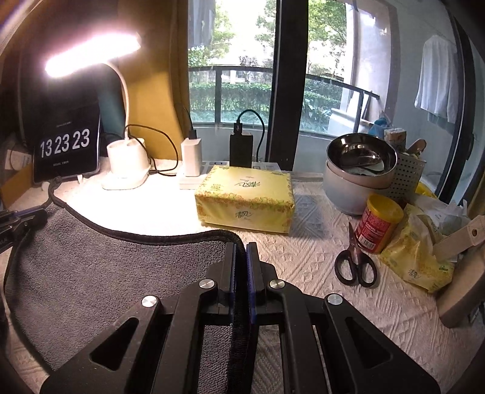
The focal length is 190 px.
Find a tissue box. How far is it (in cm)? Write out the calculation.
Position in the image: (245, 200)
Endpoints: (194, 192), (294, 204)
Apparent size = √((294 − 194)² + (204 − 192)²) = 101 px
Real size ≈ 12.0 cm
Depth = focal length × real size ÷ apparent size = 190 × 12.0 ÷ 101 = 22.6 cm
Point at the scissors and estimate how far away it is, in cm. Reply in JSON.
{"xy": [354, 266], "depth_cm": 18.0}
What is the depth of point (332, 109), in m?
1.878
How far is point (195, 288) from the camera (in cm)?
7.0
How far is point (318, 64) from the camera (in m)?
1.583
